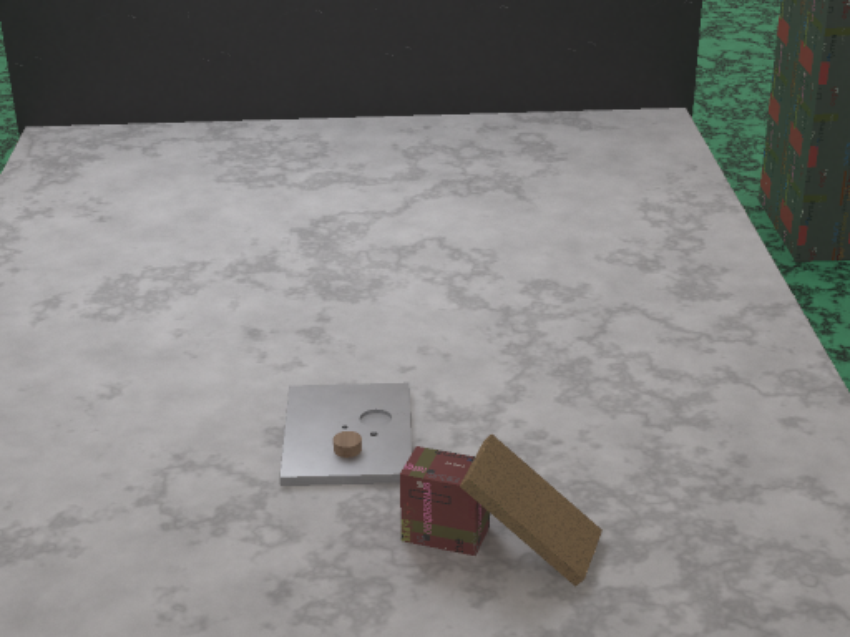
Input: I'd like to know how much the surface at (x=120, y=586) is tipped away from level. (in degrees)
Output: 0
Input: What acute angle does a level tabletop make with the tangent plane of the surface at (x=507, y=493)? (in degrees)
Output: 38
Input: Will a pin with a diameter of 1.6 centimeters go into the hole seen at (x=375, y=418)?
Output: yes
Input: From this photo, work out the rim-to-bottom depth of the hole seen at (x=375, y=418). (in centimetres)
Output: 0.4
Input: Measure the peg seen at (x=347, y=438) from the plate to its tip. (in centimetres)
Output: 1.1
